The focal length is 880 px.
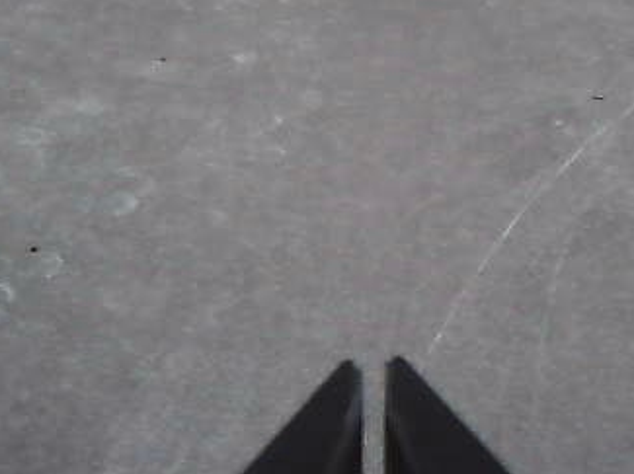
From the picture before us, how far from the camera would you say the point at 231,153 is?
1.260ft

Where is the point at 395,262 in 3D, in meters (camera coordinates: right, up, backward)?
(0.030, -0.010, -0.333)

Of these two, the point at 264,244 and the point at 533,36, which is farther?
the point at 533,36

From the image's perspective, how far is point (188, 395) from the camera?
0.28m

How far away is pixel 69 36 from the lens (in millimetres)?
459

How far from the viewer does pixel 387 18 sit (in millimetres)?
513

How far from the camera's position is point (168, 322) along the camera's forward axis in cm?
29.9

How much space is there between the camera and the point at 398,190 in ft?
1.21

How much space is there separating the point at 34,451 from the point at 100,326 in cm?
5.1

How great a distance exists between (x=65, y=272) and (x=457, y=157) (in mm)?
178

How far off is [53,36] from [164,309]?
0.713ft

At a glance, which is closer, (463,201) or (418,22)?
(463,201)

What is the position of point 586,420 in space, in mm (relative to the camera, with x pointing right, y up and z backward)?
(85, -58, -277)

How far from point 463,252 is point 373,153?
7.6 centimetres

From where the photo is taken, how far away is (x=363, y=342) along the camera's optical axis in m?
0.30

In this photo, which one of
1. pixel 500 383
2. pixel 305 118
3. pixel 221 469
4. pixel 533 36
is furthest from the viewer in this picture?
pixel 533 36

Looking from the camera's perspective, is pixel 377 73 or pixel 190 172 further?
pixel 377 73

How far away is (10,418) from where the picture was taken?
10.40 inches

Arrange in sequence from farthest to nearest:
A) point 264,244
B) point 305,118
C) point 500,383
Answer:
point 305,118 → point 264,244 → point 500,383

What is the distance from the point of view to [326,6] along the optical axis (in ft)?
1.70

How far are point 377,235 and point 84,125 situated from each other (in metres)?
0.14

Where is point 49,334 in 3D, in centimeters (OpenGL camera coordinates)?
(-8.5, -3.1, -29.1)

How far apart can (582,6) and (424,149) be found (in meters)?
0.22
